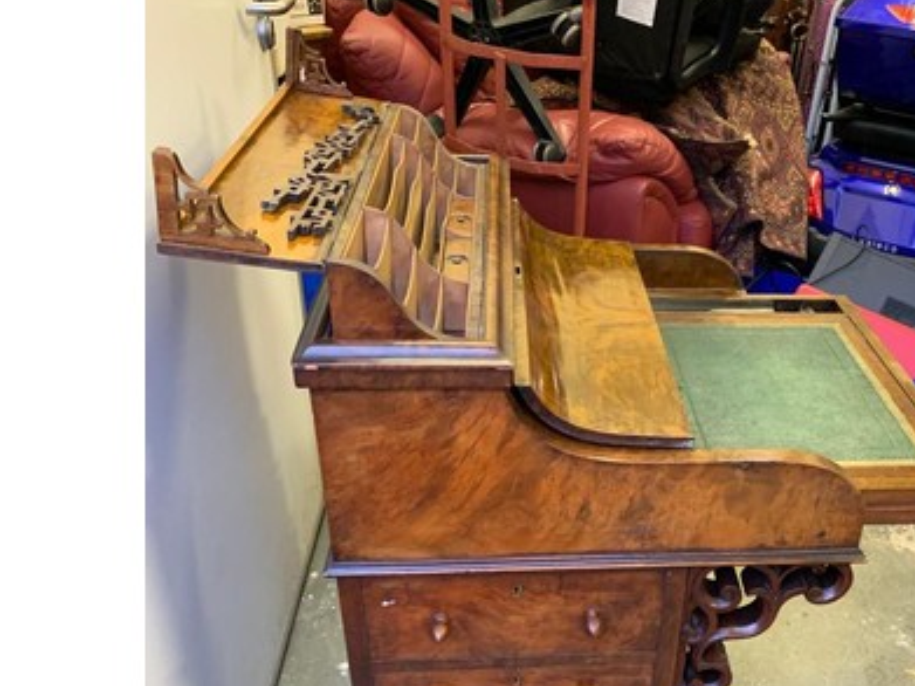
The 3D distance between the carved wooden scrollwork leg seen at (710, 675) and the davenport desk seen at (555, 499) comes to 0.4 m.
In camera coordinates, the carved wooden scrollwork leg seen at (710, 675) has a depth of 1.6 m.
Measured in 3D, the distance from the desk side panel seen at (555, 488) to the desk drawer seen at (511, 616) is 0.2 m.
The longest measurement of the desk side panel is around 0.6 m.
